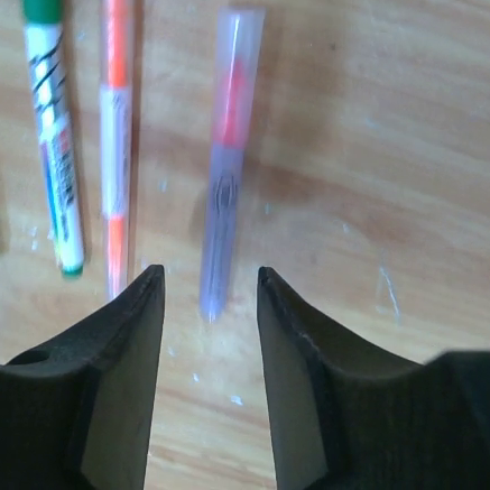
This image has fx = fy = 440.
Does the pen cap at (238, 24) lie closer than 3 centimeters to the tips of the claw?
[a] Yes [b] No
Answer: b
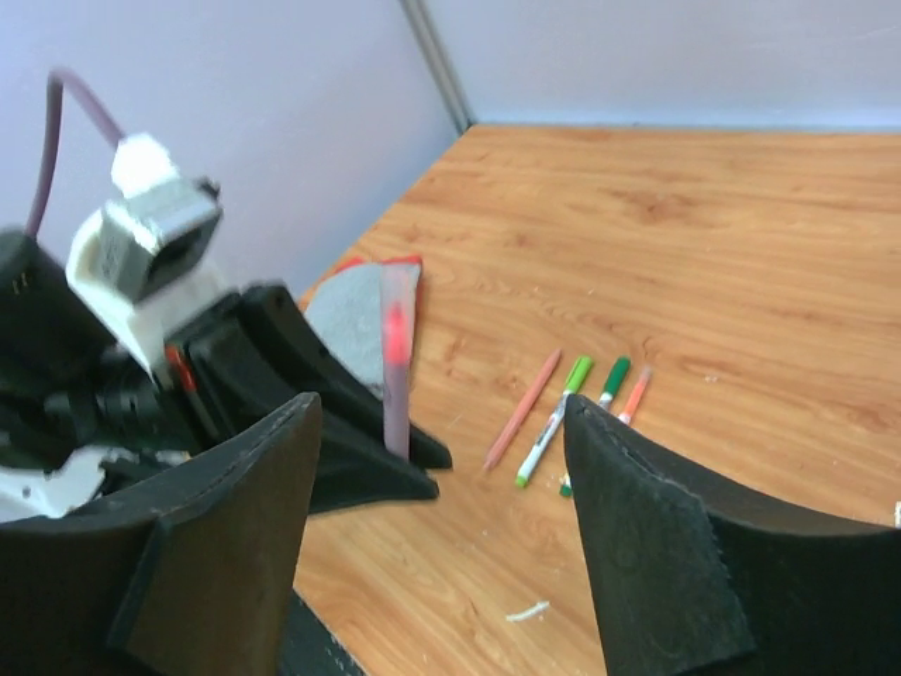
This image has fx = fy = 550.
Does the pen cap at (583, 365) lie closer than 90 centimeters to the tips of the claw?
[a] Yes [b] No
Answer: a
